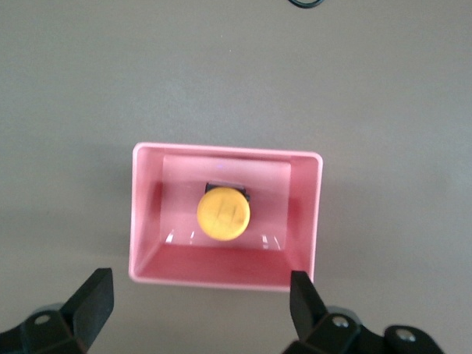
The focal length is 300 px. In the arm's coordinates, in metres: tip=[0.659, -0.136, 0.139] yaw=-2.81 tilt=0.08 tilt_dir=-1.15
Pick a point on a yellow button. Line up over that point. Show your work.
Yellow button: pixel (223, 213)
Going straight down, the gripper lands at: (213, 223)
Gap right in the picture ≈ 0.010 m
Gap up in the picture ≈ 0.024 m
Picture right, in the arm's axes = (cos(yaw), sin(yaw)) = (cos(-2.81), sin(-2.81)) = (-0.946, -0.326)
Picture up, in the arm's axes = (-sin(yaw), cos(yaw)) = (0.326, -0.946)
Move = gap right × picture right + gap up × picture up = 0.010 × (-0.946, -0.326) + 0.024 × (0.326, -0.946) = (-0.002, -0.026) m
Target = tip + move = (0.659, -0.136) + (-0.002, -0.026) = (0.657, -0.162) m
Length of the move = √((-0.002)² + (-0.026)²) = 0.026 m
Lined up before moving (within 0.02 m)? 0.026 ≥ 0.02, so no
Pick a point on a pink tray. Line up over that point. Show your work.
Pink tray: pixel (172, 252)
Going straight down, the gripper lands at: (213, 223)
Gap right in the picture ≈ -0.039 m
Gap up in the picture ≈ -0.024 m
Picture right, in the arm's axes = (cos(yaw), sin(yaw)) = (cos(-2.81), sin(-2.81)) = (-0.946, -0.326)
Picture up, in the arm's axes = (-sin(yaw), cos(yaw)) = (0.326, -0.946)
Move = gap right × picture right + gap up × picture up = -0.039 × (-0.946, -0.326) + (-0.024) × (0.326, -0.946) = (0.029, 0.035) m
Target = tip + move = (0.659, -0.136) + (0.029, 0.035) = (0.688, -0.101) m
Length of the move = √(0.029² + 0.035²) = 0.045 m
Lined up before moving (within 0.02 m)? 0.045 ≥ 0.02, so no
